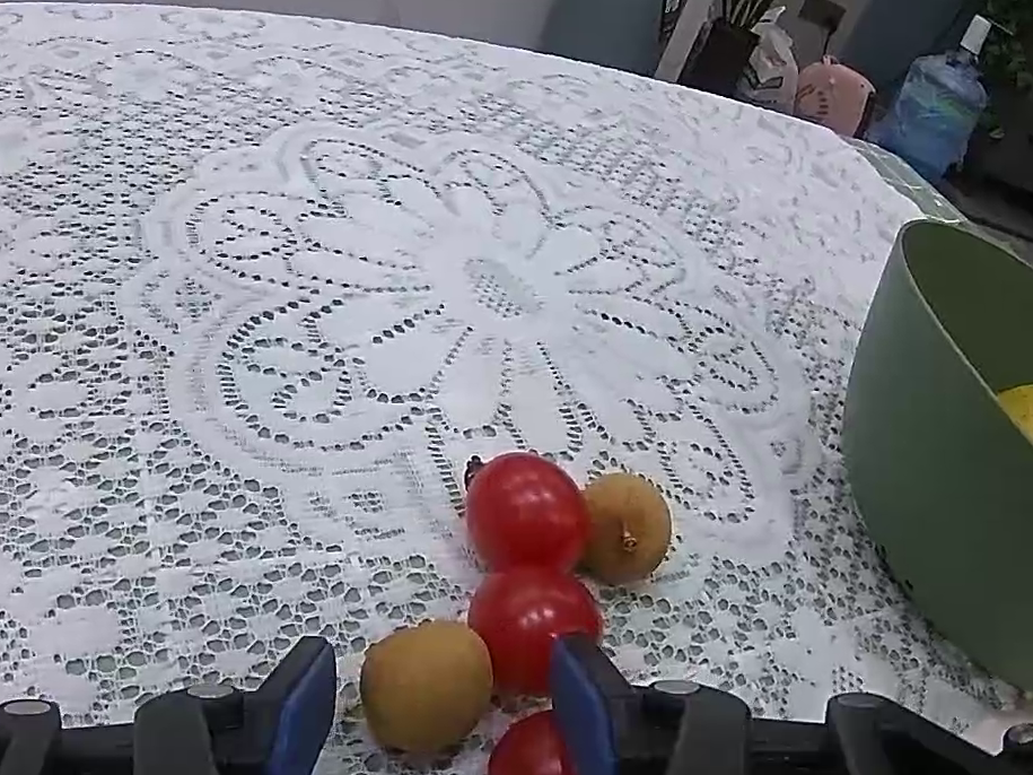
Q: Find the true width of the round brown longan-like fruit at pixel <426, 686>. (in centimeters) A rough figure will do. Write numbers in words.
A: Three centimetres
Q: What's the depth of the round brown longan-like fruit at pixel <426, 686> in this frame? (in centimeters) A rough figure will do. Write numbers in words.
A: Sixteen centimetres
